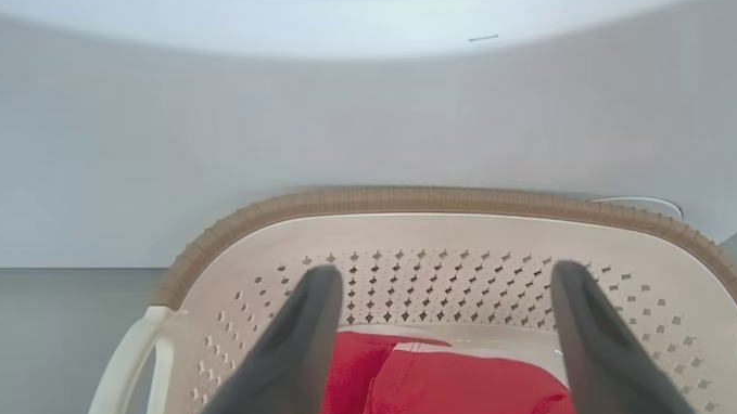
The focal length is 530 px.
Which one is more in the foreground, pixel (177, 288) or pixel (334, 237)?
Pixel (177, 288).
what depth is pixel (40, 275) at
356mm.
what is distance between pixel (40, 275) and pixel (212, 359)
149mm.
Which lies at the greater depth: pixel (528, 320) or pixel (212, 359)?
Pixel (528, 320).
How far from the camera would you say pixel (18, 311) is?
347mm.
